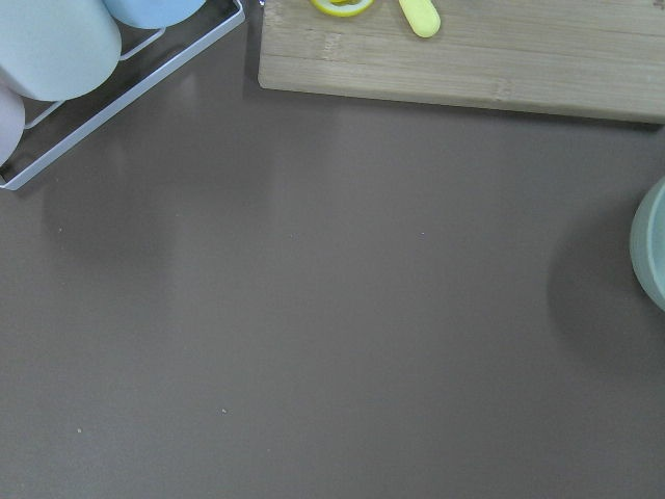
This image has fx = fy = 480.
**Question:** Which is further off, point [8, 134] or point [201, 49]?
**Answer:** point [201, 49]

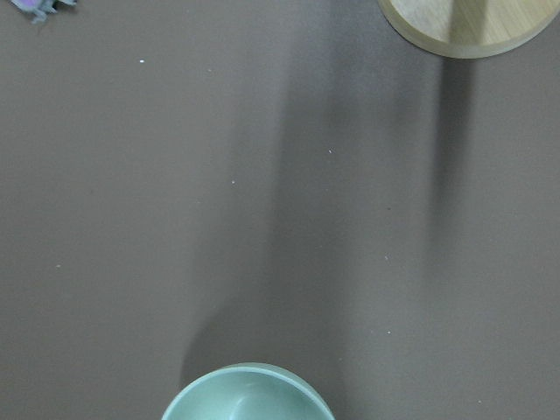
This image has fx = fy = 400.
**Question:** Which is further off, point [267, 382] or point [66, 53]?
**Answer:** point [66, 53]

